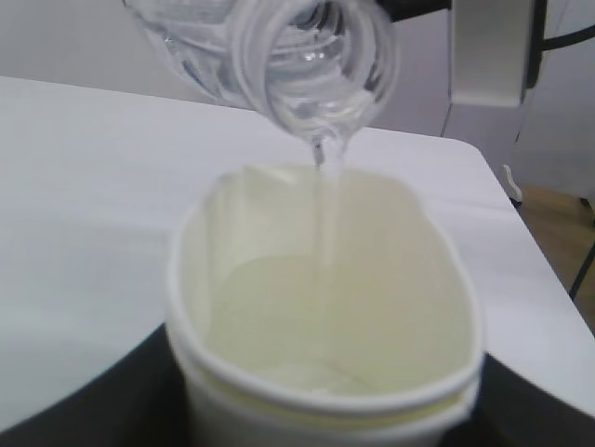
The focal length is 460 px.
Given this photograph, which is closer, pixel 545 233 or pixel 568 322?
pixel 568 322

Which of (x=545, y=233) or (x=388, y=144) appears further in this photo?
(x=545, y=233)

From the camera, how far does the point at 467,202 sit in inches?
15.00

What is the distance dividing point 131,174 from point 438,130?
1.283 meters

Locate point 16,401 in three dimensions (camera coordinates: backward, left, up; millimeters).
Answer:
(-190, 116, -80)

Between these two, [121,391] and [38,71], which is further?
[38,71]

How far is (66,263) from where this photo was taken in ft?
0.877

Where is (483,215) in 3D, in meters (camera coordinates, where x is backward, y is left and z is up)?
(-0.365, -0.148, -0.006)

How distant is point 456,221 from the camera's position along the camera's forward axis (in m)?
0.352

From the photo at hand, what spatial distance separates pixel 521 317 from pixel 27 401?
25.2 centimetres

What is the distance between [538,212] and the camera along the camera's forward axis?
1.529 m

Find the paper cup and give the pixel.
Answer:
[326,317]

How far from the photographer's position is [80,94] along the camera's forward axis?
0.510m

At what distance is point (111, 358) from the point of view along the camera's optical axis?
0.213 m

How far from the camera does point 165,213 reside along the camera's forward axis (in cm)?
32.2

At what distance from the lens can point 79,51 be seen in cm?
69.0

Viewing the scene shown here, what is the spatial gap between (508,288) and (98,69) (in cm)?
68.7

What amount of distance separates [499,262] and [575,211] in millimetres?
1485
